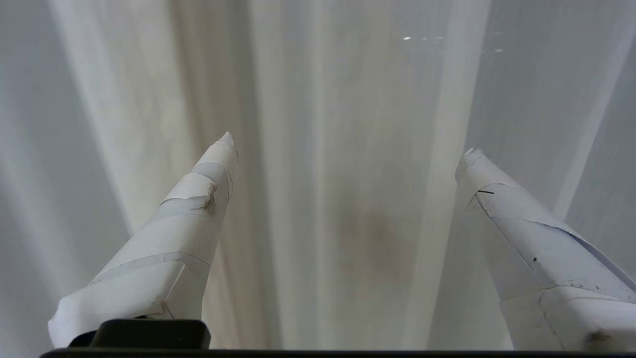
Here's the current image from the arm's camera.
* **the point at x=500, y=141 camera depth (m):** 0.406
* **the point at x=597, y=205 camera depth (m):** 0.436
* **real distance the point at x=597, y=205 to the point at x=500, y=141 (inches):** 6.9
